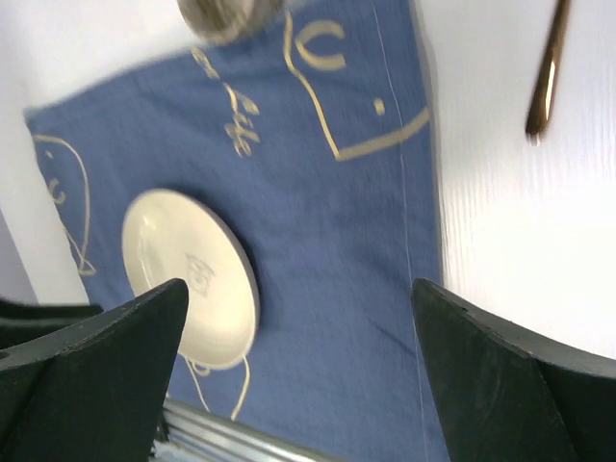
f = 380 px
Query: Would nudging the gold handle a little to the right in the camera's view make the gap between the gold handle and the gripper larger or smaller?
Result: Larger.
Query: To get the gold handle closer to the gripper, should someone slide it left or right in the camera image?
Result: Left.
